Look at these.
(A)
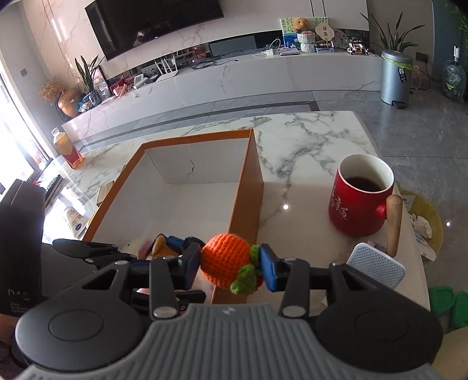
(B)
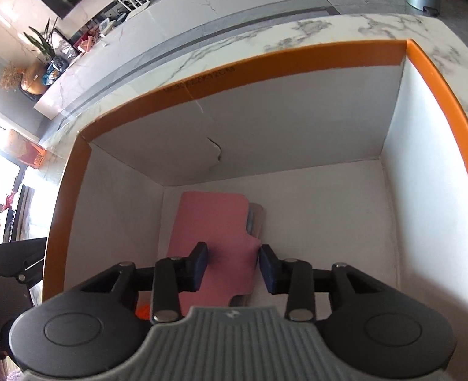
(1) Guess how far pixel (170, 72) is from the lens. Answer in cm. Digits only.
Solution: 32.9
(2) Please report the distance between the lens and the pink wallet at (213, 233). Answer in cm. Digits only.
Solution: 14.8
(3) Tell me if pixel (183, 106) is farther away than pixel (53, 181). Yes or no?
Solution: no
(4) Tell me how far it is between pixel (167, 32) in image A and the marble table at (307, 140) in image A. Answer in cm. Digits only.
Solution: 171.2
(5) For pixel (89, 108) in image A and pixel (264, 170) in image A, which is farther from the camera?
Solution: pixel (89, 108) in image A
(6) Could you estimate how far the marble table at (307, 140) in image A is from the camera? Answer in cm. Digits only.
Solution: 45.9
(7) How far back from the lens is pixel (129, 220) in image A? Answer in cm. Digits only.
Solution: 35.2
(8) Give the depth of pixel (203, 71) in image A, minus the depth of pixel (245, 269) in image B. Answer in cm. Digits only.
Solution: 139.1
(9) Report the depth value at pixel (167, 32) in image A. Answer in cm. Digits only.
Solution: 140.0
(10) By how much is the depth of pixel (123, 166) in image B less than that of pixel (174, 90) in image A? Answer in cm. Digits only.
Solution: 151.7
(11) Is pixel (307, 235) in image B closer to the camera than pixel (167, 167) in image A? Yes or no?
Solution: yes
